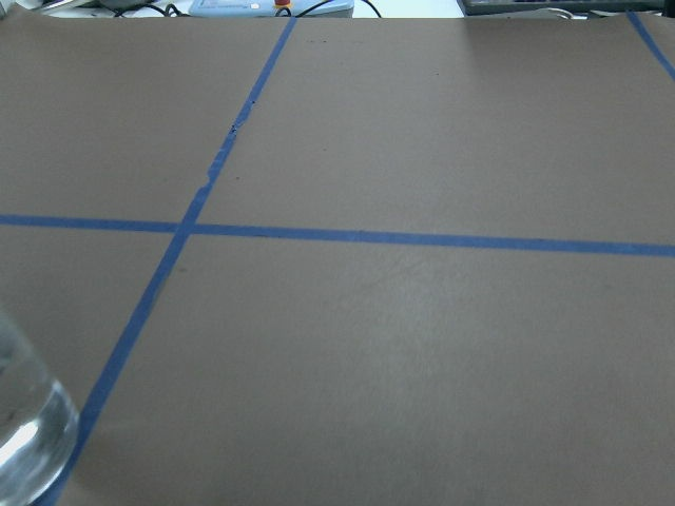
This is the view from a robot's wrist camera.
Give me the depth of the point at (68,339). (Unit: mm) 264 mm from the camera.
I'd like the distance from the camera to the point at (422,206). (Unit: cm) 33.9 cm.
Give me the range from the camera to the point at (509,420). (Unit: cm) Depth: 22.4 cm.
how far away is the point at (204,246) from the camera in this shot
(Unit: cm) 31.5 cm or so.
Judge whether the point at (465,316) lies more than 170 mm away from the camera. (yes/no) Yes.
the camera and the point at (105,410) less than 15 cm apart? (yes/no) No.
